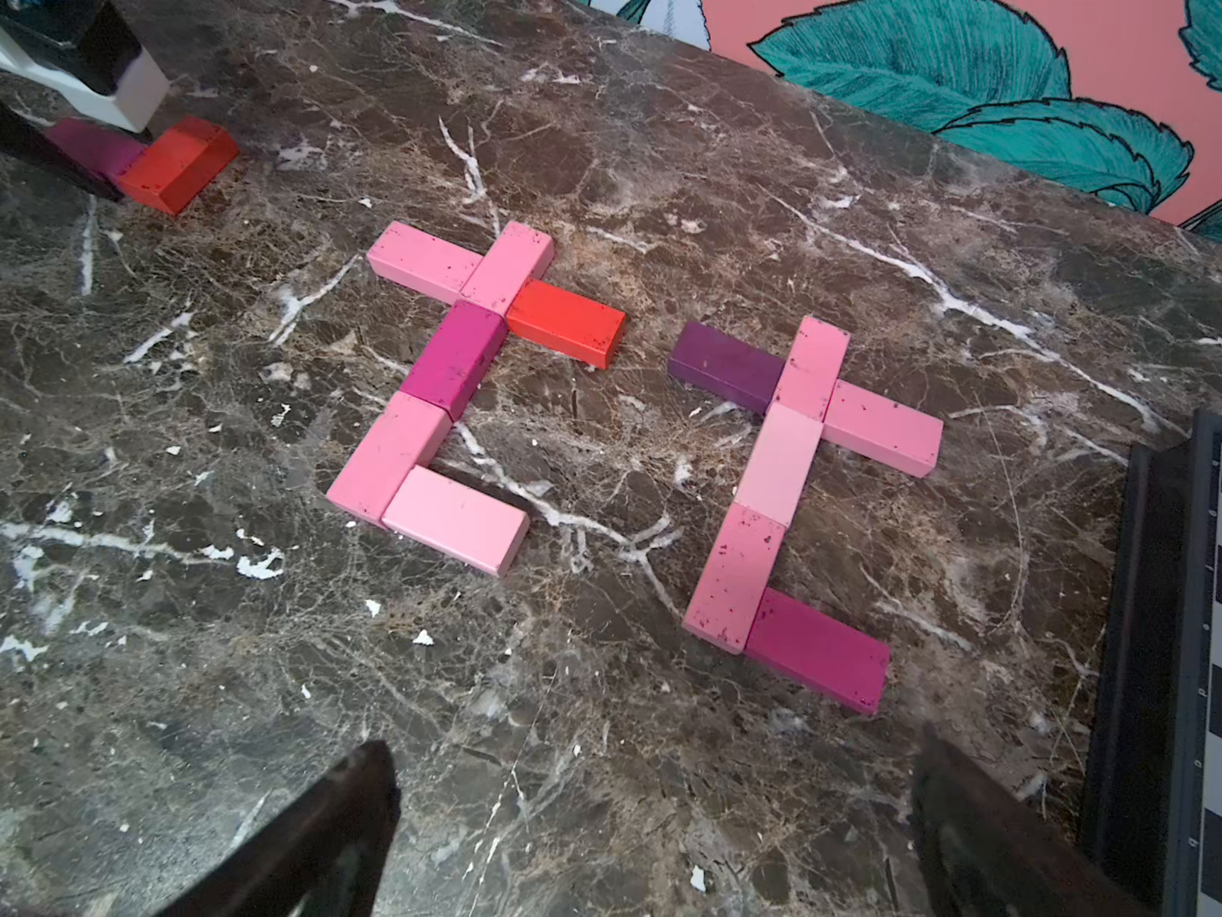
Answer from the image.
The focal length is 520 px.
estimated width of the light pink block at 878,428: 3 centimetres
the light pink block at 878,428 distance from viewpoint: 27 centimetres
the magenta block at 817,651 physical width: 3 centimetres
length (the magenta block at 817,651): 6 centimetres
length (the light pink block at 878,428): 6 centimetres
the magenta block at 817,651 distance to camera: 23 centimetres
